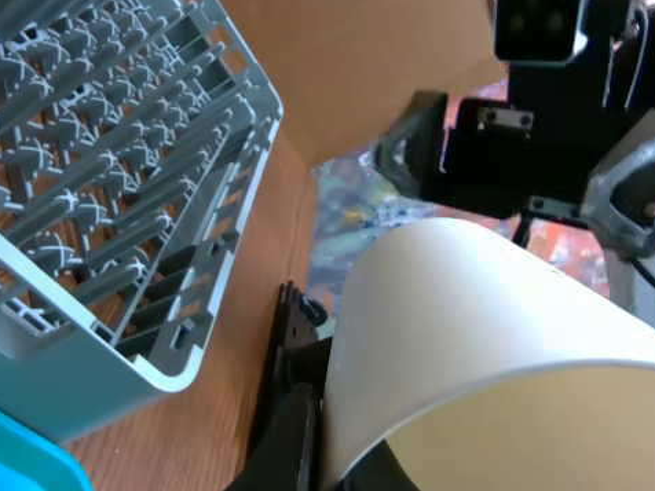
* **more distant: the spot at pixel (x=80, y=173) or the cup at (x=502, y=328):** The spot at pixel (x=80, y=173).
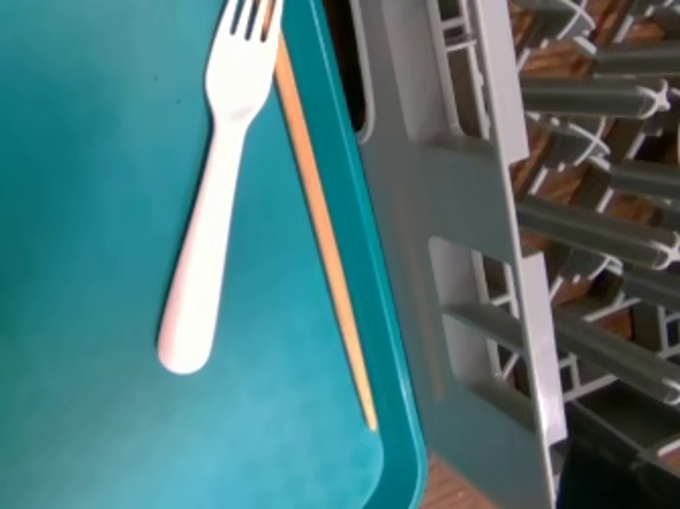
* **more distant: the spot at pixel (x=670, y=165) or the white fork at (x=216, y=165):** The spot at pixel (x=670, y=165).
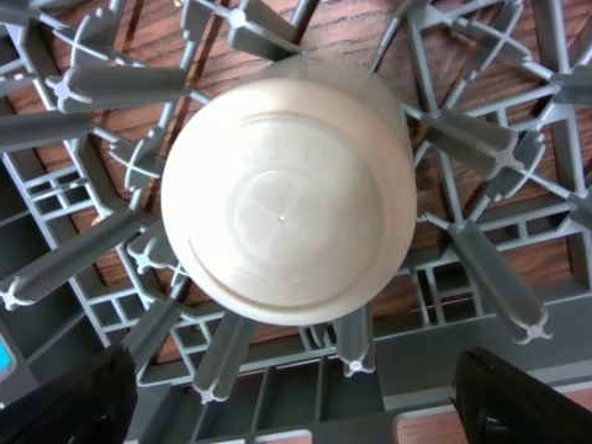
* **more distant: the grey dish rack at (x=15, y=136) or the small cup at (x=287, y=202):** The grey dish rack.
